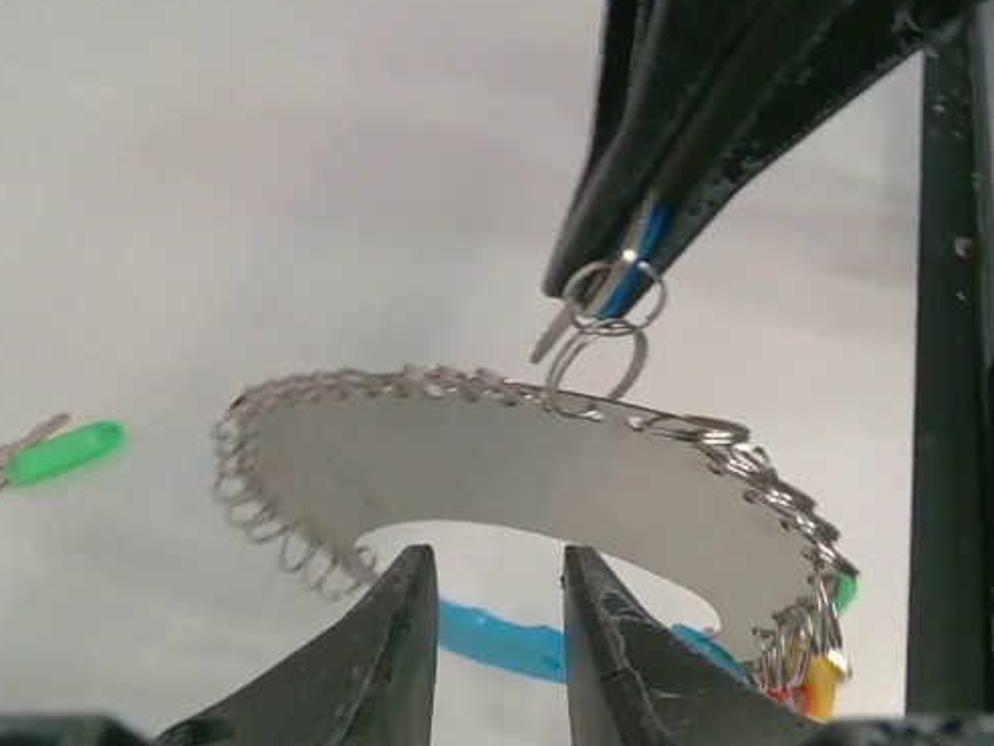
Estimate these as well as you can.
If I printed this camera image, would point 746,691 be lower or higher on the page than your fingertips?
Lower

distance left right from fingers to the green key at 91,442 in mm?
176 to the left

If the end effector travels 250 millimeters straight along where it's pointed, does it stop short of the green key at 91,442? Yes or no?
No

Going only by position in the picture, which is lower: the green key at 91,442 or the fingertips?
The fingertips

